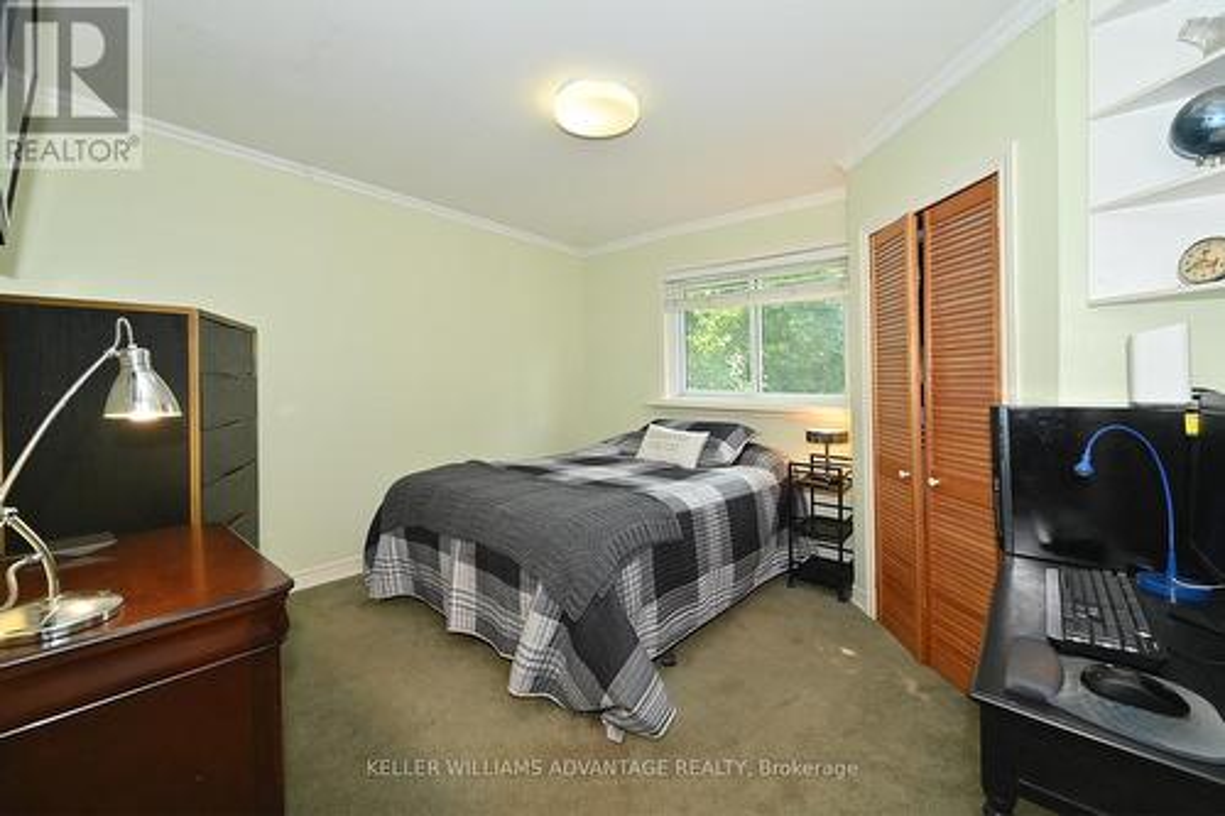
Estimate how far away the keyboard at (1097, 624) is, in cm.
98.7
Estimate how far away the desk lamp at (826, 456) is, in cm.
297.9
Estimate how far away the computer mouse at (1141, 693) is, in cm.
76.3
